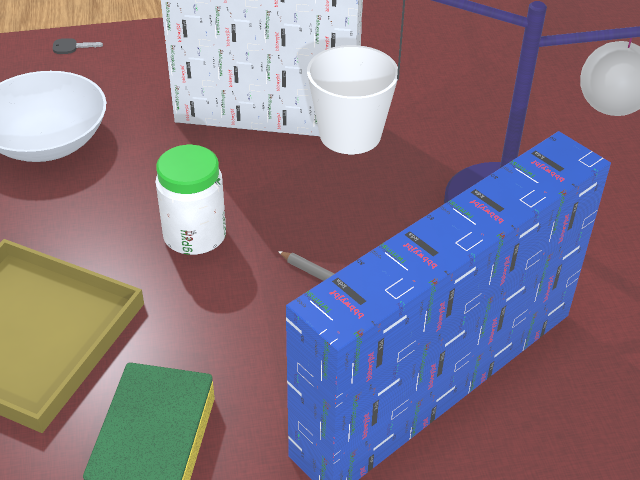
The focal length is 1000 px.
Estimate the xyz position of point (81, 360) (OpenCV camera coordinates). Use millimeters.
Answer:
(-204, 103, 856)

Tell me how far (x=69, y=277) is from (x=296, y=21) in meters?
0.34

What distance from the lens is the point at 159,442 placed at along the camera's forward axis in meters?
0.78

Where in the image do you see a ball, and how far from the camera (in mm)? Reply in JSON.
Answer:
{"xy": [613, 78], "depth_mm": 877}

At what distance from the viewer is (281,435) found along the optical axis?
827 millimetres

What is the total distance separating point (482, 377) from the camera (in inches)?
33.86

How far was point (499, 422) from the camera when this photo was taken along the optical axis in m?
0.84

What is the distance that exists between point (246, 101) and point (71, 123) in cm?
19.9

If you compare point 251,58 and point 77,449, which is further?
point 251,58

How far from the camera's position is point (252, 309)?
92.5 centimetres

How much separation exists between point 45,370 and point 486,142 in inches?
20.87

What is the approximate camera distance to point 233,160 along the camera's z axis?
3.531 feet

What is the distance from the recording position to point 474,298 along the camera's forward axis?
758 millimetres

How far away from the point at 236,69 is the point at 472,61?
316mm

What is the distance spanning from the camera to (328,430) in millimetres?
726

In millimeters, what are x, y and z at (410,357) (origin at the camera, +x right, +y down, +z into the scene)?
(67, 86, 737)

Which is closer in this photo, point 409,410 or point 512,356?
point 409,410

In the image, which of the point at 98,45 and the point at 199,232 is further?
the point at 98,45

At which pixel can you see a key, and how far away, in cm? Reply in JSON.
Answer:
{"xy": [71, 45], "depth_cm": 122.2}
